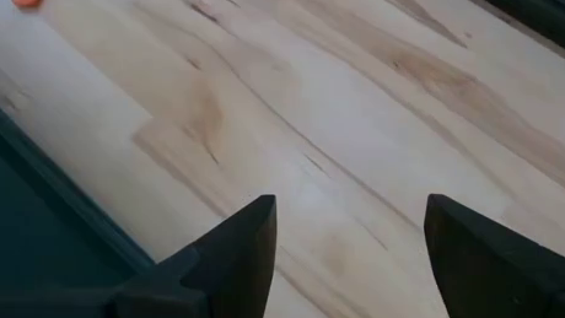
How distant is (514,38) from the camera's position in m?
0.276

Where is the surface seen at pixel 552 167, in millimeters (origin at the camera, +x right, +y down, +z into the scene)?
(171, 6, 241)

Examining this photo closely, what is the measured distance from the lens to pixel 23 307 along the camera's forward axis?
0.129ft

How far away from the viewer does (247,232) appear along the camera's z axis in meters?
0.084

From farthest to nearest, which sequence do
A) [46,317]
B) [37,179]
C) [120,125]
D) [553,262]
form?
[120,125]
[37,179]
[553,262]
[46,317]

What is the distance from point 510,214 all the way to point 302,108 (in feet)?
0.472

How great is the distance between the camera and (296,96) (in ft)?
0.881

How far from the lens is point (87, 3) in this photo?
30.6cm

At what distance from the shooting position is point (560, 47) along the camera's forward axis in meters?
0.271

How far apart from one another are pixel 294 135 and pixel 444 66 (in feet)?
0.382

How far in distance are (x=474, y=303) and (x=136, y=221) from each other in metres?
0.207

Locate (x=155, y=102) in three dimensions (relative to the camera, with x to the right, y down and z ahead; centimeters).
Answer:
(-8.4, -3.8, 27.3)

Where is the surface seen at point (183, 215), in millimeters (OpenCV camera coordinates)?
(-58, 33, 245)

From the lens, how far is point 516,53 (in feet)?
0.890

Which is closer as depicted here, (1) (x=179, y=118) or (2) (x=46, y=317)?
(2) (x=46, y=317)

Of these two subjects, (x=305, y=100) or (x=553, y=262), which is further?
(x=305, y=100)

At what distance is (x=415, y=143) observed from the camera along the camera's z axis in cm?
25.2

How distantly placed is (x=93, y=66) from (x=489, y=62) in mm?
276

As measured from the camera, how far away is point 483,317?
0.076m

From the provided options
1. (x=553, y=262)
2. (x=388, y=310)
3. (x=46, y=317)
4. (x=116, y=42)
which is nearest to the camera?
(x=46, y=317)

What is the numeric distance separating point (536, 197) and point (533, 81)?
0.084m

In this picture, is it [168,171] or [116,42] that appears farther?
[116,42]

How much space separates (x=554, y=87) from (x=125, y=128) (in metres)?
0.289
